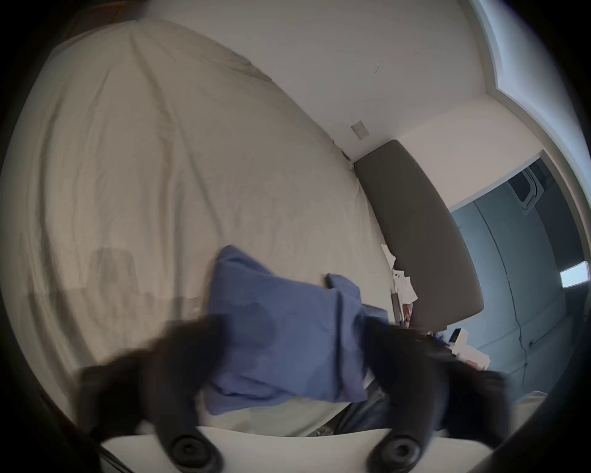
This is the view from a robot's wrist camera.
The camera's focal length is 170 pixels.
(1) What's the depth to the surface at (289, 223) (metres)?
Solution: The depth is 0.327 metres.
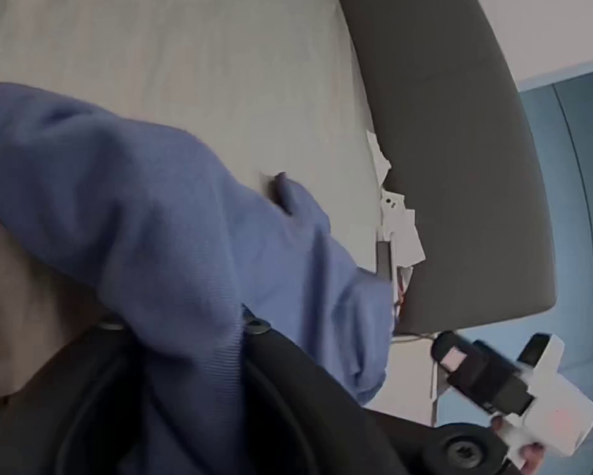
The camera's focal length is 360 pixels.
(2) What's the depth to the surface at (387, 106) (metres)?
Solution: The depth is 1.108 metres.
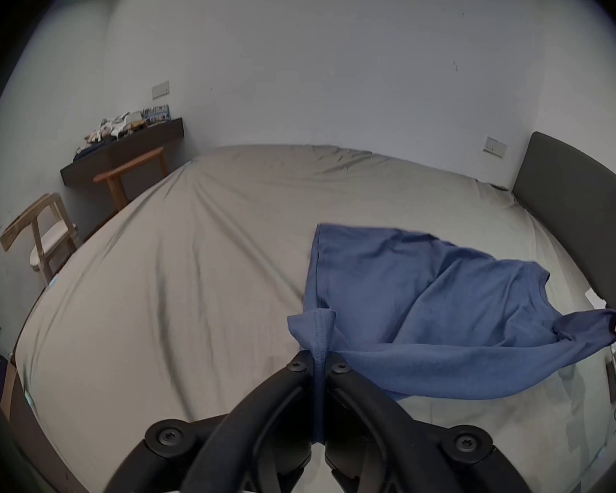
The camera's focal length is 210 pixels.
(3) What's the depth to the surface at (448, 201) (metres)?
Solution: The depth is 0.663 metres.
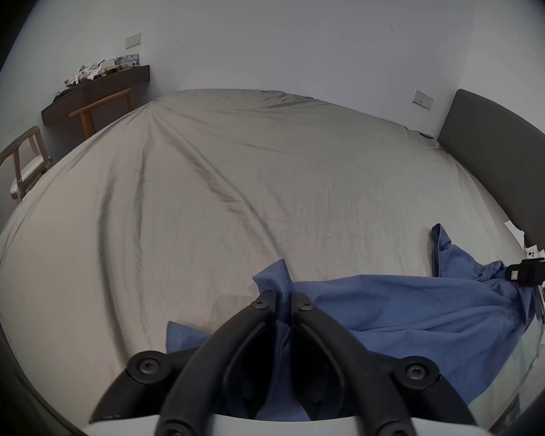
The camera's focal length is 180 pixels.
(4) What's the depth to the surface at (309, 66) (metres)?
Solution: The depth is 0.861 metres.
